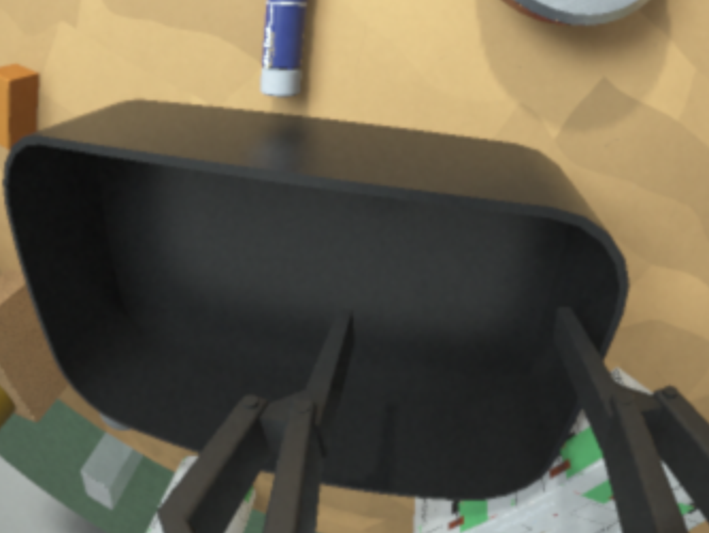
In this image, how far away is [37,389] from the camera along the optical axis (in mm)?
290

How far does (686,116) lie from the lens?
0.164 metres

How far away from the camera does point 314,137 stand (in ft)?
0.563

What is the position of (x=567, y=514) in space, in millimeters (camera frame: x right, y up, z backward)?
(129, -174, -248)

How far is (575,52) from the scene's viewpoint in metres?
0.162

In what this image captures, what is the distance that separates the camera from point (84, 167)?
226mm

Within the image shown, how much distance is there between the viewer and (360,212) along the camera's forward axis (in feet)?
0.716

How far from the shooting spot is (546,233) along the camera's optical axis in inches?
8.12

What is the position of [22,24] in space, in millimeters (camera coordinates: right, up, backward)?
(-224, 134, -206)

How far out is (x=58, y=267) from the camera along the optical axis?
0.220m

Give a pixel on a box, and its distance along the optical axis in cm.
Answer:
(539, 521), 25.4 cm

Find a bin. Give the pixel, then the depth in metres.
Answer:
[277, 263], 0.243 metres

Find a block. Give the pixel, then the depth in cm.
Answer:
(11,103), 20.6 cm
